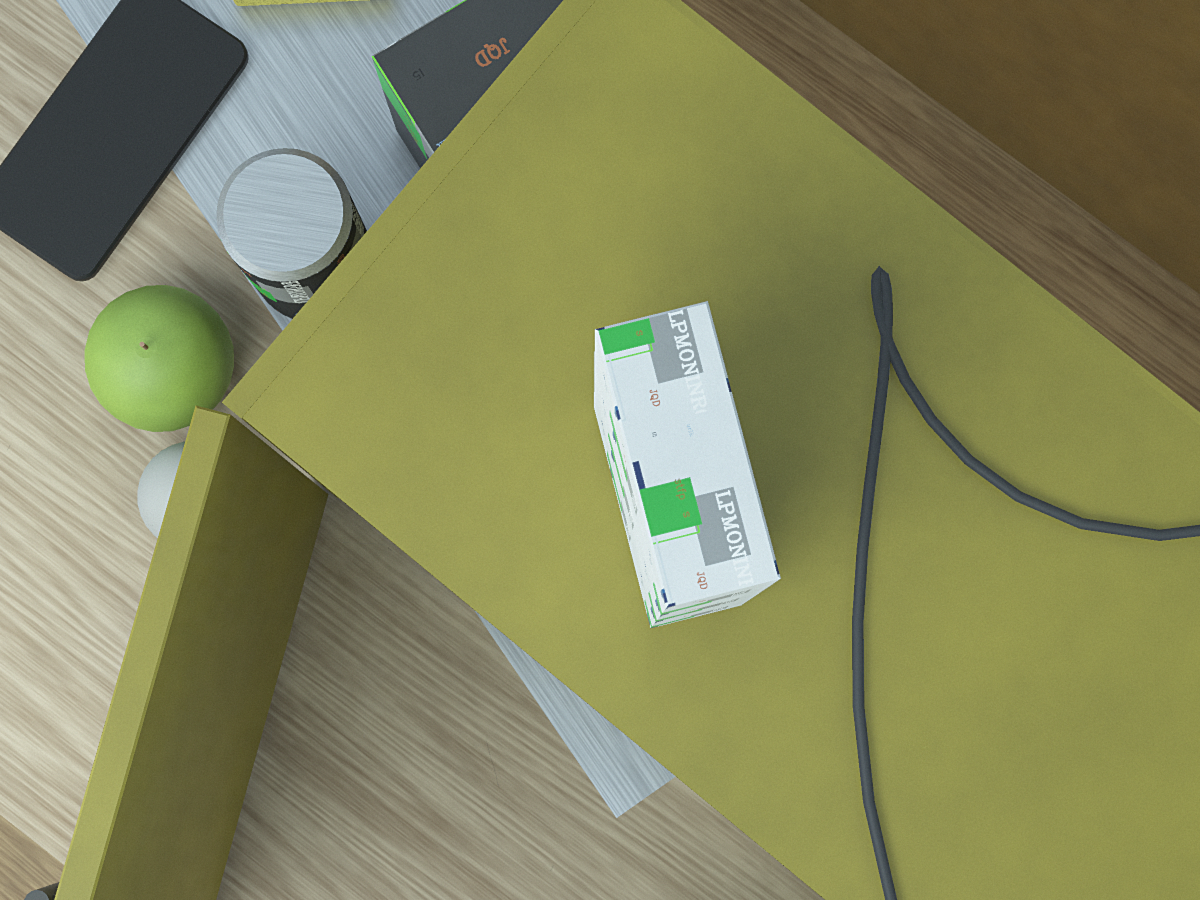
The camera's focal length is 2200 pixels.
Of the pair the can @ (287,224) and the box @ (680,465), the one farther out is the can.
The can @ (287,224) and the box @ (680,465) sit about 17.6 inches from each other.
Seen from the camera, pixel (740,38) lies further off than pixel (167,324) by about 37.6 inches.
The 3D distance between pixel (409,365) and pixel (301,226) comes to 9.3 inches.
